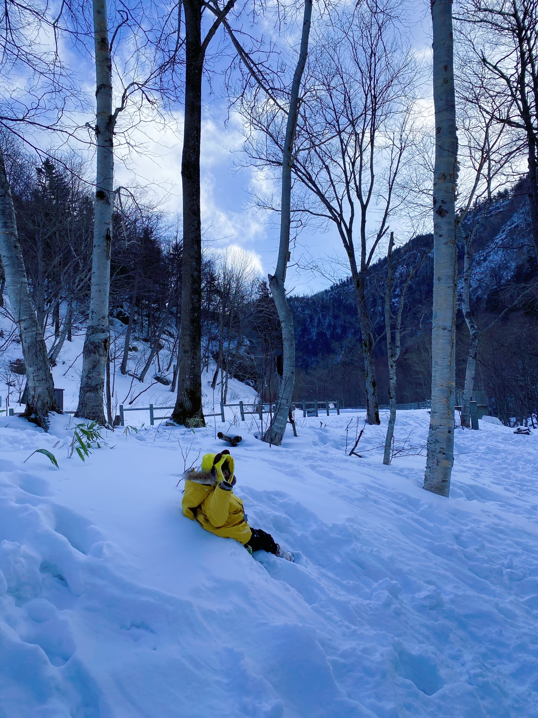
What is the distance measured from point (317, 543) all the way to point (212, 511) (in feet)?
3.35

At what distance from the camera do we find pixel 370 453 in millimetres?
8047

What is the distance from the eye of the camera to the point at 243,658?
1.60 m

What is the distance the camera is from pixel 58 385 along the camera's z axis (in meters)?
20.1

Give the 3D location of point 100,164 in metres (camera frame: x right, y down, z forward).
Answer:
(-2.66, -3.06, 5.93)

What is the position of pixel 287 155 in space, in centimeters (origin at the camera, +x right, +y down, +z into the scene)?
(34, -363, 671)

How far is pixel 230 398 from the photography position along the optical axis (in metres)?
27.0

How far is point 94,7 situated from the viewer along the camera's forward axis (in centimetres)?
596

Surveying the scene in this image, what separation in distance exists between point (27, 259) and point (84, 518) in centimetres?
1953

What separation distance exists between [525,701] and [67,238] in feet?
62.2

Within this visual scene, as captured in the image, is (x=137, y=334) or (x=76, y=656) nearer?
(x=76, y=656)

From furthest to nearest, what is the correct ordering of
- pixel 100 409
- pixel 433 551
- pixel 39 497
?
1. pixel 100 409
2. pixel 433 551
3. pixel 39 497

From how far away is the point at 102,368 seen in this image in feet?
19.1

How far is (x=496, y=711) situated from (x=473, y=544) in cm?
184

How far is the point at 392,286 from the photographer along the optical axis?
784cm

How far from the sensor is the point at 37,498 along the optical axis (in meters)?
2.18

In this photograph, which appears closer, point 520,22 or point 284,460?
point 284,460

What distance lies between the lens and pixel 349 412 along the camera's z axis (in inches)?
975

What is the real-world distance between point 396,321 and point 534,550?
5.05 meters

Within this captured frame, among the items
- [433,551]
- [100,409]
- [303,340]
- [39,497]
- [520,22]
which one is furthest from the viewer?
[303,340]

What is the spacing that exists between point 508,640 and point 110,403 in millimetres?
6607

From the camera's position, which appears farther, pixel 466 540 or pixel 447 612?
pixel 466 540

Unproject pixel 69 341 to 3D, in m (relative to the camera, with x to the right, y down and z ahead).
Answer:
(-13.23, -1.13, 24.95)
